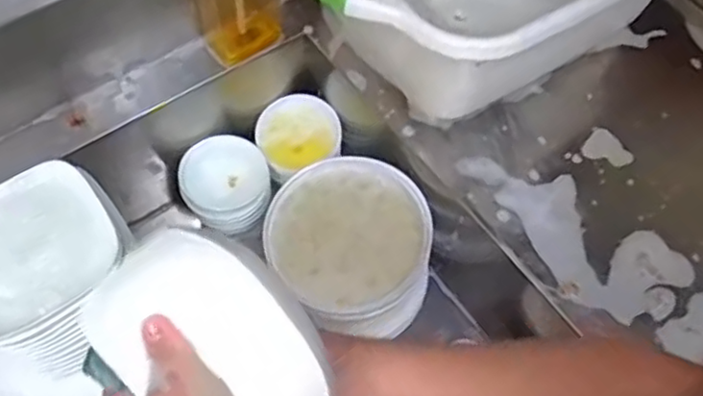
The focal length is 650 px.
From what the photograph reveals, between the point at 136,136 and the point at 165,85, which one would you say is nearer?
the point at 165,85

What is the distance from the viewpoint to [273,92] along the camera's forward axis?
0.854 m

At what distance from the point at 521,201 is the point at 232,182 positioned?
1.169 ft

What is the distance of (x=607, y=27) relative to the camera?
793 millimetres

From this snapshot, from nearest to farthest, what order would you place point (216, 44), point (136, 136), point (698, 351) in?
point (698, 351)
point (216, 44)
point (136, 136)

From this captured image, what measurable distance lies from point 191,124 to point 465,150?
1.155 ft

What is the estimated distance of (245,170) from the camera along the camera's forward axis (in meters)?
0.830

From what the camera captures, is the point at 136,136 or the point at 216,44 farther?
the point at 136,136

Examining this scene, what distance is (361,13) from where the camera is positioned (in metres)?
0.577

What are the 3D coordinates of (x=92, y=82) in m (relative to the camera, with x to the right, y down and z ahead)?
(-0.301, -0.136, 0.752)

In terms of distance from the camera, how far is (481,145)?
0.729m

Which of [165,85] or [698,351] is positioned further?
[165,85]

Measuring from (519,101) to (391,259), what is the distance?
24.3 cm

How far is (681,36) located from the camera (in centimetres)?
81.1

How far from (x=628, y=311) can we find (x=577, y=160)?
0.173 meters

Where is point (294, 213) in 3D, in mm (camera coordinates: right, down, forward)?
(-65, 16, 747)

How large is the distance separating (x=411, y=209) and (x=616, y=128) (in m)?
0.252

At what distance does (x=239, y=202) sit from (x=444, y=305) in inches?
11.62

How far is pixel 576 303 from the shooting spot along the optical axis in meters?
0.645

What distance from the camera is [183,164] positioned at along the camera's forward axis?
811 mm

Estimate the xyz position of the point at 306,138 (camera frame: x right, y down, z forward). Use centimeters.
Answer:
(-5.9, -7.9, 85.9)

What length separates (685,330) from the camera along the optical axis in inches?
24.95

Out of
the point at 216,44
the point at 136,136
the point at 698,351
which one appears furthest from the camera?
the point at 136,136
